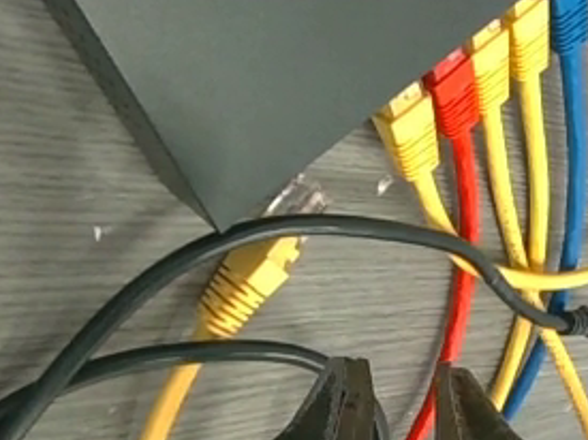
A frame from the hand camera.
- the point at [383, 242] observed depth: 24.2 cm
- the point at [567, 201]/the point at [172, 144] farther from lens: The point at [567, 201]
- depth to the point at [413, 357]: 27.5 cm
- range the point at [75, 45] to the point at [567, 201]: 17.1 cm
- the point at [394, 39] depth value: 17.9 cm
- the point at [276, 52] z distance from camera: 16.4 cm
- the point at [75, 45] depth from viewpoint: 16.4 cm
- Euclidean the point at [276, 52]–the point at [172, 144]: 2.6 cm
